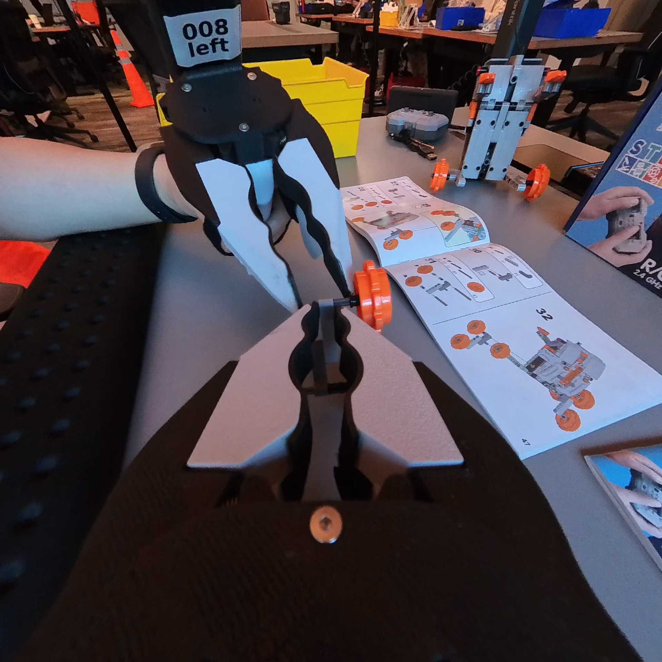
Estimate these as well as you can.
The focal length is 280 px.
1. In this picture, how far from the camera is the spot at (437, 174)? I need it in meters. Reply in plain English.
That's 0.346 m.
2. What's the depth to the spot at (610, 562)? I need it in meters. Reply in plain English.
Roughly 0.127 m from the viewpoint.
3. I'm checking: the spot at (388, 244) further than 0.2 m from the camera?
yes
